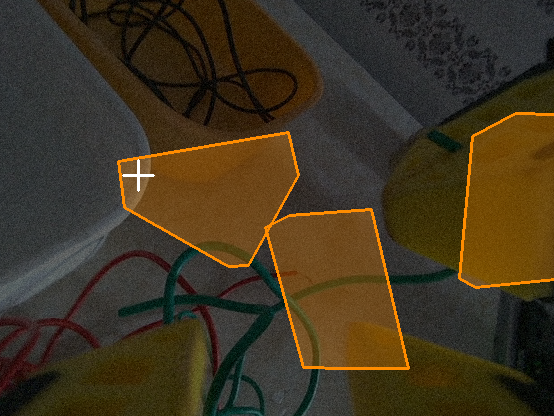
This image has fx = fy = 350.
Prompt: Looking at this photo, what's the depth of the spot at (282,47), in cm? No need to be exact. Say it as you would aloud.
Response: twenty-nine centimetres

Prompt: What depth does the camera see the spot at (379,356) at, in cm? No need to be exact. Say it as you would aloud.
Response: seven centimetres

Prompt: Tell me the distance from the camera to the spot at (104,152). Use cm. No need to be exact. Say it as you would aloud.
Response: eighteen centimetres

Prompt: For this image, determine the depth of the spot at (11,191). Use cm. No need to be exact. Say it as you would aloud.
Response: eighteen centimetres

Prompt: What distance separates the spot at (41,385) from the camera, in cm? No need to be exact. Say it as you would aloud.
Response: six centimetres

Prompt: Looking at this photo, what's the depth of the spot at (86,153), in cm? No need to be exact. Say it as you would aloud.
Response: nineteen centimetres

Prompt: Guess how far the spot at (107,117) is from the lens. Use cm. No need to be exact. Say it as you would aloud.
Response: seventeen centimetres

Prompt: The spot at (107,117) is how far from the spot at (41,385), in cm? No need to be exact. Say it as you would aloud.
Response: fourteen centimetres

